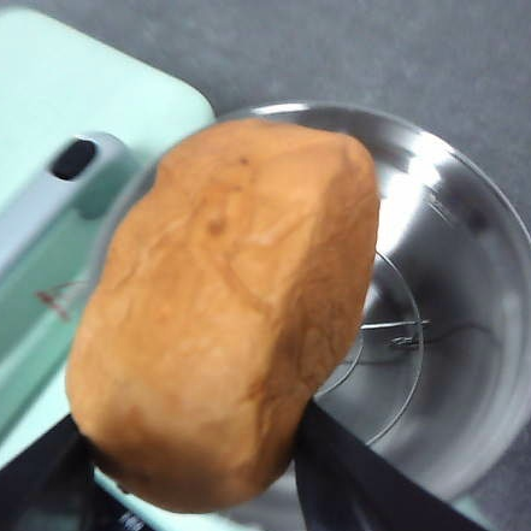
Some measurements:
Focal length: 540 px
Can the hand, opened 25mm, get around the potato? True or false?

false

If I'm looking through this camera, how far away is the potato?

Roughly 84mm.

What length does the potato have?

Somewhere around 74mm.

